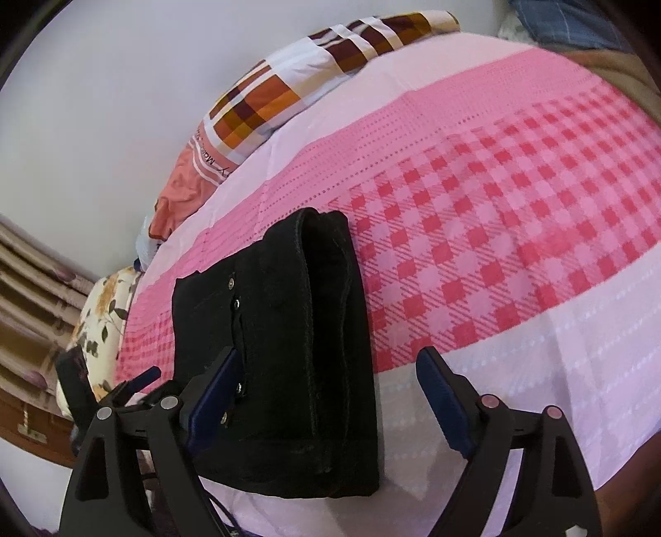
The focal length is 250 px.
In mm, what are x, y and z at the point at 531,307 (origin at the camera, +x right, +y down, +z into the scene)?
(106, 16, 102)

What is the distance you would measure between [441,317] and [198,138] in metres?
0.584

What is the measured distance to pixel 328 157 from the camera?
0.278 meters

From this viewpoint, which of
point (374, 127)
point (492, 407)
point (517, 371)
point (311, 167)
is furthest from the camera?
point (311, 167)

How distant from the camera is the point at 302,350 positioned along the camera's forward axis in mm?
116

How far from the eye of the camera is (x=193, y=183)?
1.627 ft

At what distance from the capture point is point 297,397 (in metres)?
0.108

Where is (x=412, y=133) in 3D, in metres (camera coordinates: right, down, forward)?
(0.081, -0.141, 0.210)

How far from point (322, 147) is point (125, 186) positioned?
28.74 inches

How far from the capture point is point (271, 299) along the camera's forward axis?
0.468 ft

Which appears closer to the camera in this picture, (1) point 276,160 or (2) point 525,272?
(2) point 525,272

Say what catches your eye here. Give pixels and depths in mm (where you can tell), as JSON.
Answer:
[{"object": "floral cushion", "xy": [103, 306]}, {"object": "pants", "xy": [289, 331], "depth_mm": 125}]

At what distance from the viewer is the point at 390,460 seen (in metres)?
0.115

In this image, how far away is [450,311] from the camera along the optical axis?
0.134 m

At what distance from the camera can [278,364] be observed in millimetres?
124

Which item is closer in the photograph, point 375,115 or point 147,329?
point 375,115

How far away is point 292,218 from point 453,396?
12.4 cm

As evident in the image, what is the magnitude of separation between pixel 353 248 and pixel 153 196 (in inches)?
31.15
